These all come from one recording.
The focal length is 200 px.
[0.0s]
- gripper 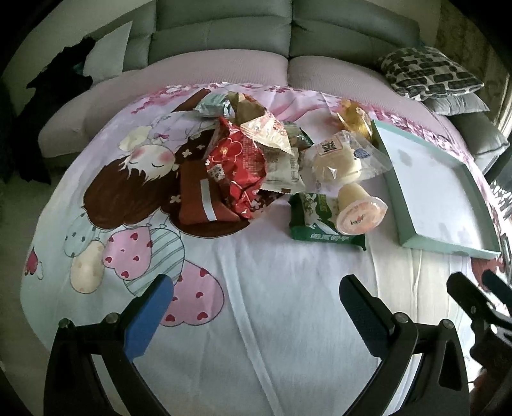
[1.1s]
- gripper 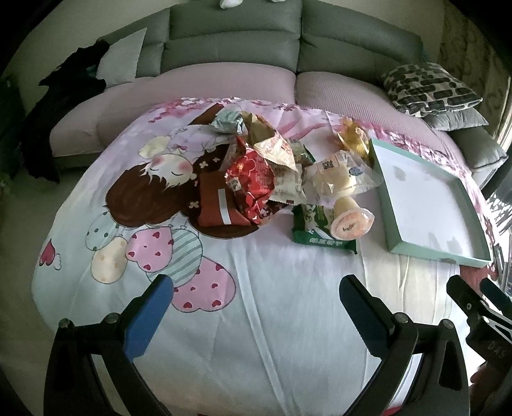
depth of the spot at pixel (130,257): 20 cm.
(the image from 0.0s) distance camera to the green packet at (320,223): 17 cm.
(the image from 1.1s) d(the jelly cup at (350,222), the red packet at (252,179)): 11 cm.
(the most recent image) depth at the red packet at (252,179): 19 cm.
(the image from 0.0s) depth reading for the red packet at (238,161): 16 cm.
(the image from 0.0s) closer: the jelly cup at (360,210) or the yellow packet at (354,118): The jelly cup.
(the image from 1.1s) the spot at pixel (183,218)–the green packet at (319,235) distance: 16 cm.
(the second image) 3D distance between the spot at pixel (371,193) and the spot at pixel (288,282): 19 cm.
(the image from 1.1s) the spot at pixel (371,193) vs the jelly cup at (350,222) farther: The spot at pixel (371,193).
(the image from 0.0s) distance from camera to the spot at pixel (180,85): 39 cm.
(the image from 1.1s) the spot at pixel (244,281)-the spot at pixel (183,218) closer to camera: The spot at pixel (244,281).
